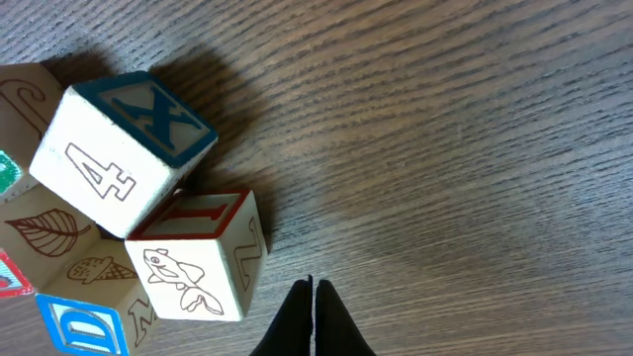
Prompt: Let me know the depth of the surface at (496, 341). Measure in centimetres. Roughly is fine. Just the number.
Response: 13

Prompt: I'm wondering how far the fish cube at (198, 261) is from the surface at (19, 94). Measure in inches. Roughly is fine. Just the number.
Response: 3

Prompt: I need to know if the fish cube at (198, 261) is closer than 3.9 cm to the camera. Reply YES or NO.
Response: NO.

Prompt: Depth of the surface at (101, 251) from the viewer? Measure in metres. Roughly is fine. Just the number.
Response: 0.12

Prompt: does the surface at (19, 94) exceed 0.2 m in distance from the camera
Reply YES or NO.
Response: NO.

